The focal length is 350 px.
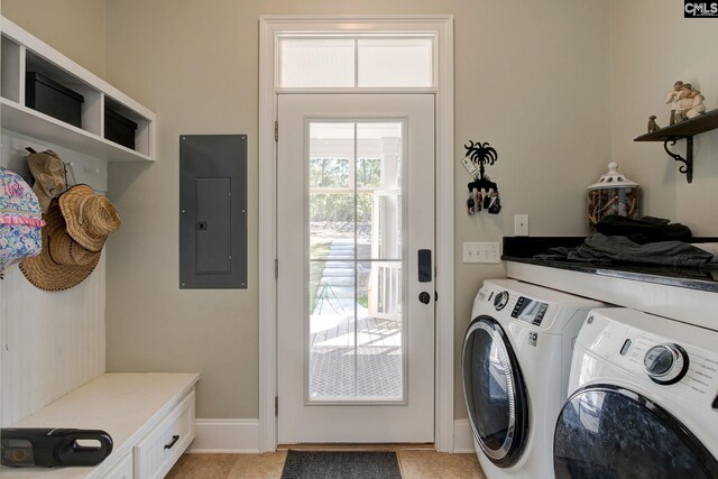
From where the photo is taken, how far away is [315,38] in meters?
1.88

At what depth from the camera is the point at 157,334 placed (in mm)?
1861

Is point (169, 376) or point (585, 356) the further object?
point (169, 376)

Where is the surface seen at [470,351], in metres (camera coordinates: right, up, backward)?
(0.52, -0.52, -1.59)

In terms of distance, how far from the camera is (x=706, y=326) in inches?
31.1

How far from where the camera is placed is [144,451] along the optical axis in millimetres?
1355

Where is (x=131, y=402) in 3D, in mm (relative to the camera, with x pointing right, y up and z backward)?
(-997, -714, -1515)

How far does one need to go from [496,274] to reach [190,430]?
1.79 meters

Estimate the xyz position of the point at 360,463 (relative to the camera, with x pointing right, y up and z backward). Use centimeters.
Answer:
(1, -112, -172)

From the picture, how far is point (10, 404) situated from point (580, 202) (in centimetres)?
272

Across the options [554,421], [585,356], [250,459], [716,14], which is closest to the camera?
[585,356]

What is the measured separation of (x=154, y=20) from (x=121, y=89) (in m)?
0.41

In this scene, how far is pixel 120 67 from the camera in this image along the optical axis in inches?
73.1

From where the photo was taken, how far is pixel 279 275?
186 centimetres

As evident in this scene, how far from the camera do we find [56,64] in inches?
46.9

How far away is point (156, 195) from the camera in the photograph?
6.09 feet

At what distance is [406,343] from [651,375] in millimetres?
1235

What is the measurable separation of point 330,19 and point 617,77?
61.3 inches

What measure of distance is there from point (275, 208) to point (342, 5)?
1.14 metres

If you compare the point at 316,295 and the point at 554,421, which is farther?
the point at 316,295

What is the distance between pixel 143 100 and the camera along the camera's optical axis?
185 cm

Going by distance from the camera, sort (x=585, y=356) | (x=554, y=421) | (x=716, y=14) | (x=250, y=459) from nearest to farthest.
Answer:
(x=585, y=356) < (x=554, y=421) < (x=716, y=14) < (x=250, y=459)

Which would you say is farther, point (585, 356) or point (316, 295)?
point (316, 295)
